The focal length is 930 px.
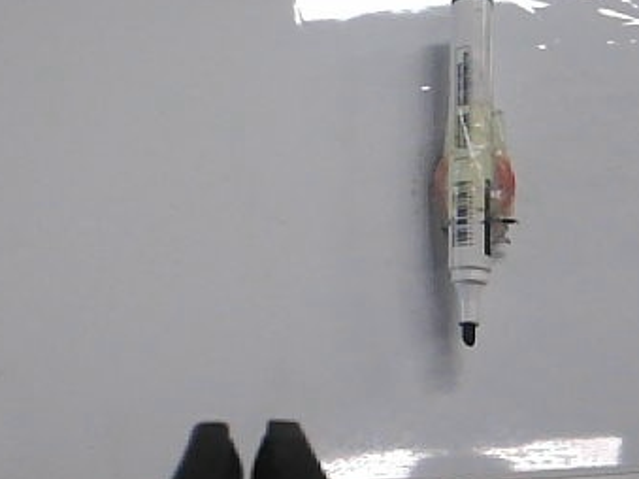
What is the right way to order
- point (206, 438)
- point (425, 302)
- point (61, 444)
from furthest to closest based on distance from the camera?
1. point (425, 302)
2. point (61, 444)
3. point (206, 438)

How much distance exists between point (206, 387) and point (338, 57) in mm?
136

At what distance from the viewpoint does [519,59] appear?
36.8 centimetres

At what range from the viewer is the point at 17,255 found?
12.99 inches

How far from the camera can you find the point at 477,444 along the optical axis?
32.6cm

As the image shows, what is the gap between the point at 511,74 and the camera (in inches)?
14.39

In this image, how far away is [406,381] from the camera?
1.082 feet

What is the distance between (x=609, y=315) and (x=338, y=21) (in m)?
0.149

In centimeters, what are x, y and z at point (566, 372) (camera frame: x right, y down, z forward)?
(8.6, 4.6, 33.6)

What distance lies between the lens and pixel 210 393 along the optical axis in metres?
0.323

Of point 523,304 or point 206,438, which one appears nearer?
point 206,438

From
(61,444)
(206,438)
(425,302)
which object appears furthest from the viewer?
(425,302)

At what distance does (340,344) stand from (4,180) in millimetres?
137

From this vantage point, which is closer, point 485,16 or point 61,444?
point 61,444

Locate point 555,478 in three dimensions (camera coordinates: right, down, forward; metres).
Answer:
(0.079, 0.080, 0.325)

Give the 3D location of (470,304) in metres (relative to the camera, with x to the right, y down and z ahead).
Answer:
(0.052, 0.022, 0.327)

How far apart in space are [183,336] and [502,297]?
11.5cm

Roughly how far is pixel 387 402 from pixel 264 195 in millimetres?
87

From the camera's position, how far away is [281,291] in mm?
335

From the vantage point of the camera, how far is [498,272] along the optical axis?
0.343 meters

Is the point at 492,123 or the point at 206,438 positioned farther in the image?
the point at 492,123

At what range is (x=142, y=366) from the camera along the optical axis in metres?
0.324

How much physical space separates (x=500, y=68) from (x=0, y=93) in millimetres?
192
